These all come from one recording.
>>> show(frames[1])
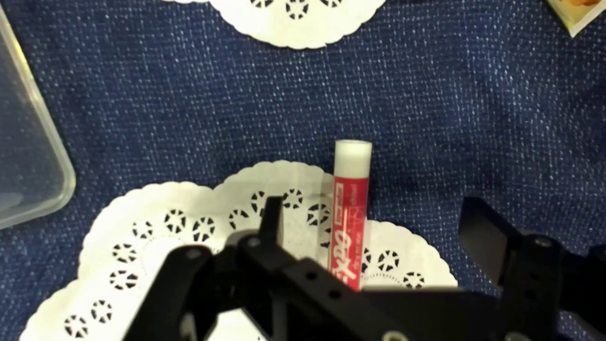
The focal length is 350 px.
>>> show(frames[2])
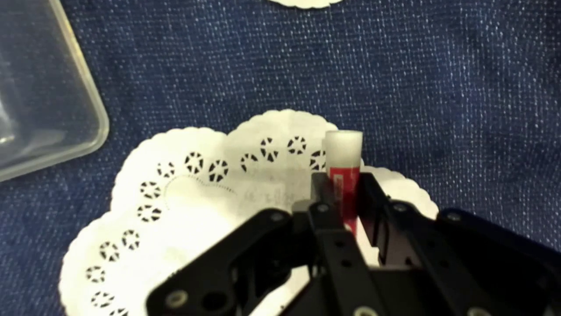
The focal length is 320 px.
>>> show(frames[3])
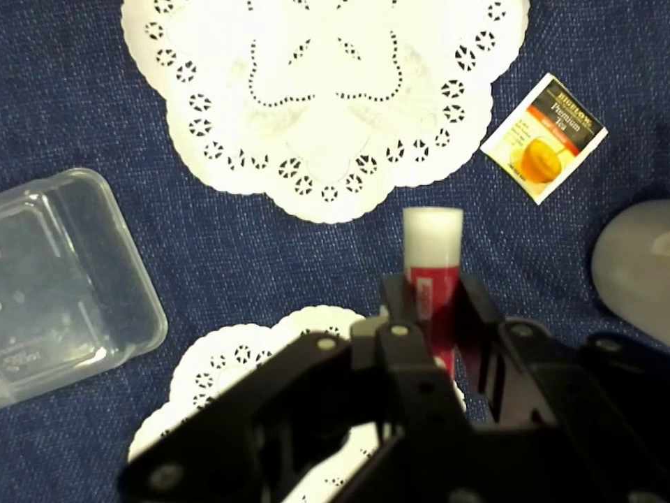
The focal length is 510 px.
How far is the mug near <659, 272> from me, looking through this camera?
10.9 inches
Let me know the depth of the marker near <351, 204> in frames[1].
6.8 inches
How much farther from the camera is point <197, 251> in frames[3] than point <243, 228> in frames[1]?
6.3 inches
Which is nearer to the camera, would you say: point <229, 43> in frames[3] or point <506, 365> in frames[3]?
Point <506, 365> in frames[3]
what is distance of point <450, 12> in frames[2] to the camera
7.0 inches
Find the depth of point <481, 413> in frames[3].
14.5 inches
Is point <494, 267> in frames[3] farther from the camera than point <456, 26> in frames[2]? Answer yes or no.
Yes
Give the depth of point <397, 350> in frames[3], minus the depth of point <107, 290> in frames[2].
-3.9 inches
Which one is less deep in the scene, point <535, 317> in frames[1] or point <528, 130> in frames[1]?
Point <535, 317> in frames[1]
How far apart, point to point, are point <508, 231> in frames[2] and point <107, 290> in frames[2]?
9.1 inches
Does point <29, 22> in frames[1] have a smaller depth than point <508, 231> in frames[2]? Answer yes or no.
No
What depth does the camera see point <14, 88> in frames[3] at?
13.1 inches
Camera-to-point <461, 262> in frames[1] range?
7.7 inches
